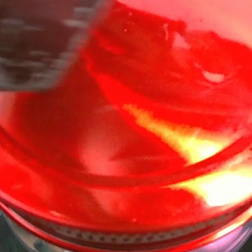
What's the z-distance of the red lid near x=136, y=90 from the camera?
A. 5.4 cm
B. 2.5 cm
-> A
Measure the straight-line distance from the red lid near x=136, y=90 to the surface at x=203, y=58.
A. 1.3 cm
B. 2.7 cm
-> A
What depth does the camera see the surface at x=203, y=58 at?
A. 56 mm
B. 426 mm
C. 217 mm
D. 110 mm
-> A
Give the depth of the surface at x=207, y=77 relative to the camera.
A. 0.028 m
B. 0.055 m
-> B
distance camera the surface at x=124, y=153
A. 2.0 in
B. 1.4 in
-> A
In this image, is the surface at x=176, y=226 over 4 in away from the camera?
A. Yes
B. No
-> B
